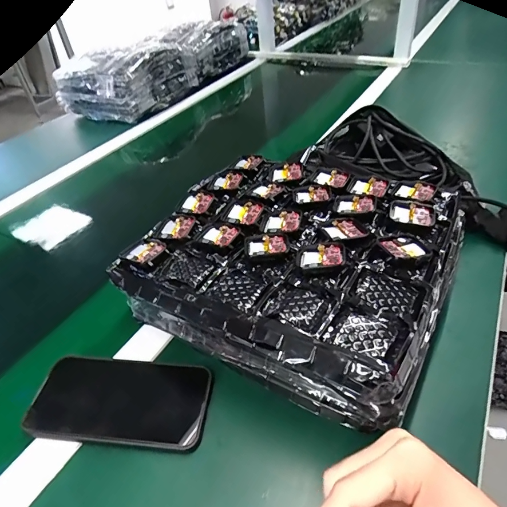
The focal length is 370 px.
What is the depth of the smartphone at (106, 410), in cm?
34.6
